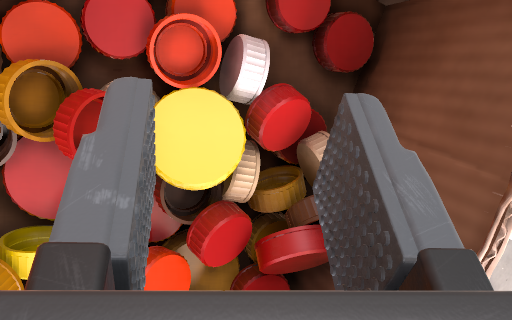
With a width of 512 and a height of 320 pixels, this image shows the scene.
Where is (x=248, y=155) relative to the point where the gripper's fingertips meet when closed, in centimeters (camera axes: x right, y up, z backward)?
(0.0, -0.4, -7.9)

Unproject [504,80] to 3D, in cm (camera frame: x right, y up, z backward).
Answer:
(9.0, 2.9, -16.7)

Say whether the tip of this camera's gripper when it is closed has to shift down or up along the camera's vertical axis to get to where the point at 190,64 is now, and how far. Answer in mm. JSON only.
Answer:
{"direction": "up", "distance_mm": 36}

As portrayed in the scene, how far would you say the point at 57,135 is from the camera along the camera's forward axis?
17.3cm

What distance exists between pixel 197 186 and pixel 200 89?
4.1 cm

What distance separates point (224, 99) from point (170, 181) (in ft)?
0.14

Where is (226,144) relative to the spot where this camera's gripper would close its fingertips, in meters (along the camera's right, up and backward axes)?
(-0.008, 0.001, -0.062)

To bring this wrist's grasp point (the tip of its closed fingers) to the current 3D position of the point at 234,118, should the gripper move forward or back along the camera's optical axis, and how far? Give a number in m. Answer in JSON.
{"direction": "forward", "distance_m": 0.065}

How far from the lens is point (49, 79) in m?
0.18

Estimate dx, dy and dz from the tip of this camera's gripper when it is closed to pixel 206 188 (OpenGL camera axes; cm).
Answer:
(-1.8, -1.8, -6.9)

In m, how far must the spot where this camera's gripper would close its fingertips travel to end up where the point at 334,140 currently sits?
0.03

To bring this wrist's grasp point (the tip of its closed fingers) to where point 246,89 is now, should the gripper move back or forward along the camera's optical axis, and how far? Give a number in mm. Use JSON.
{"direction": "forward", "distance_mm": 70}

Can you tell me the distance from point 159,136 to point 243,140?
1.37 inches

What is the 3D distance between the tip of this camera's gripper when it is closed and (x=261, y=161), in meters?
0.11

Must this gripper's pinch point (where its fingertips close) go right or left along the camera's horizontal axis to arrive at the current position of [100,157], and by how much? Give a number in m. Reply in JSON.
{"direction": "left", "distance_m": 0.027}

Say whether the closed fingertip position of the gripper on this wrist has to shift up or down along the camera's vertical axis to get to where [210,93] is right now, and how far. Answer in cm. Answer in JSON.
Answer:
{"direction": "up", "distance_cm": 2.2}

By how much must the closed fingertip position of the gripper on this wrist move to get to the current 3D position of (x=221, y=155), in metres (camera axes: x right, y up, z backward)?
(-0.010, -0.004, -0.061)

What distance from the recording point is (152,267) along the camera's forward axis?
0.20 m

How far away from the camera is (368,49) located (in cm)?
23.7

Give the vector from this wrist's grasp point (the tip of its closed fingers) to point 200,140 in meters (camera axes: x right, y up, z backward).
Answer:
(-0.019, 0.002, -0.061)
